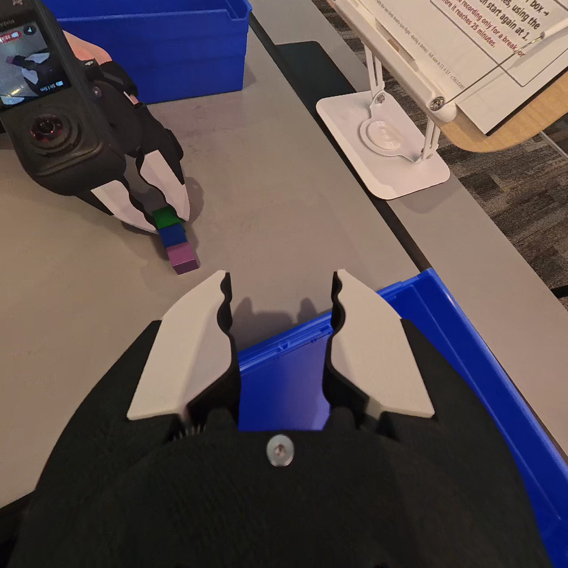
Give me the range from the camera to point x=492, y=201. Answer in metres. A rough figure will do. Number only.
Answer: 1.47
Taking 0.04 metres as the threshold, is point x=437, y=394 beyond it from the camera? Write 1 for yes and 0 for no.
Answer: 1
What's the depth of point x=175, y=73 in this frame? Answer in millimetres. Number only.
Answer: 339
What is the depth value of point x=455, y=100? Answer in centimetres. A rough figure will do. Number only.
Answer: 23
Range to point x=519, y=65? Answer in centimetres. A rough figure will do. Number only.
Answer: 20
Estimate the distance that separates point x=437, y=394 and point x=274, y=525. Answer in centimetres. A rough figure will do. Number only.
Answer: 5
